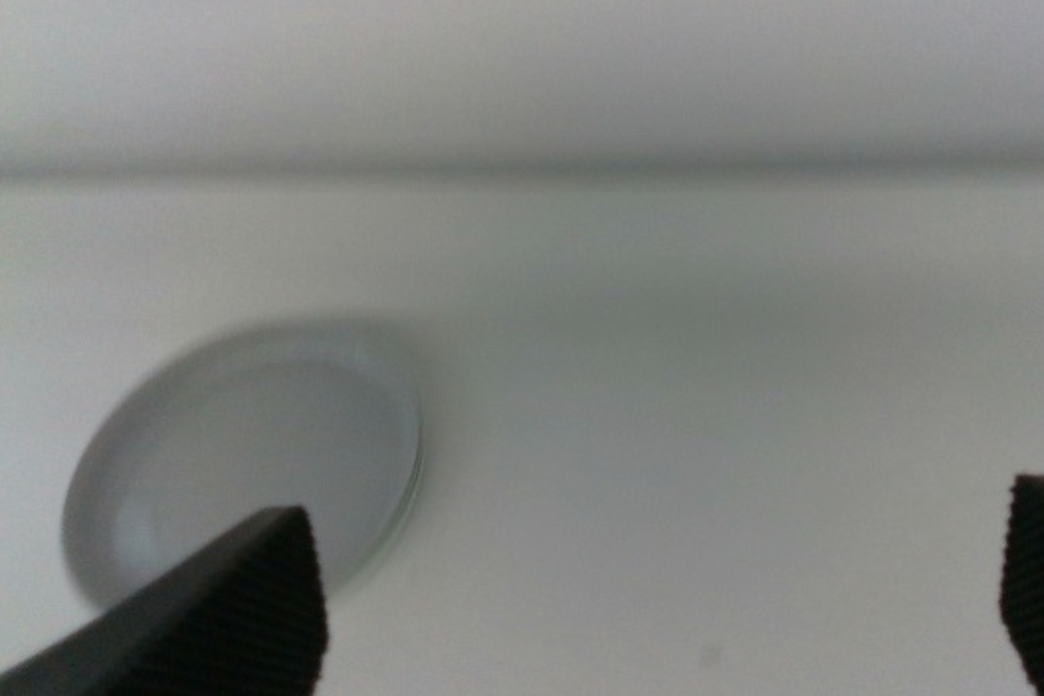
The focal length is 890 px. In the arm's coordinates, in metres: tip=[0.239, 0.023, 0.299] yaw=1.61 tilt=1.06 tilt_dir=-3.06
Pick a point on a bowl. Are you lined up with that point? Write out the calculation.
Bowl: at (234, 468)
Spot straight below the gripper: below the picture
Offset right in the picture ≈ -0.251 m
Offset up in the picture ≈ 0.217 m
Picture right, in the arm's axes = (cos(yaw), sin(yaw)) = (cos(1.61), sin(1.61)) = (-0.039, 0.999)
Picture up, in the arm's axes = (-sin(yaw), cos(yaw)) = (-0.999, -0.039)
Move = offset right × picture right + offset up × picture up = -0.251 × (-0.039, 0.999) + 0.217 × (-0.999, -0.039) = (-0.207, -0.259) m
Goal = tip + move = (0.239, 0.023) + (-0.207, -0.259) = (0.032, -0.236) m
Length of the move = √((-0.207)² + (-0.259)²) = 0.332 m
Lined up (within 0.02 m)? 0.332 ≥ 0.02, so no
